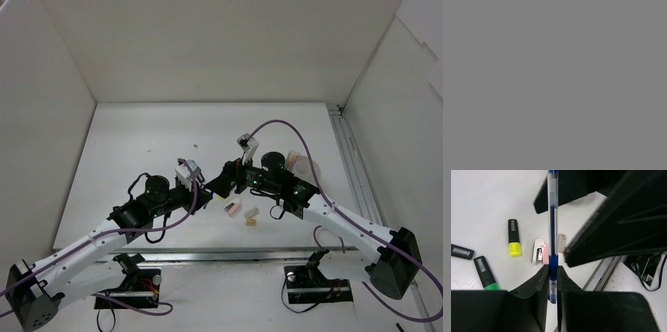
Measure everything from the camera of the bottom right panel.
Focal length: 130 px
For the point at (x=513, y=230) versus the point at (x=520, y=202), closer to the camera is the point at (x=513, y=230).
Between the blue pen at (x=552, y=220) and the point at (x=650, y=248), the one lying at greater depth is the blue pen at (x=552, y=220).
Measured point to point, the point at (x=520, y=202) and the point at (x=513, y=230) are 4.3 in apart.
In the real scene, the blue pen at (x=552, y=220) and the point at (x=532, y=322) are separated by 3.4 in, point to point.
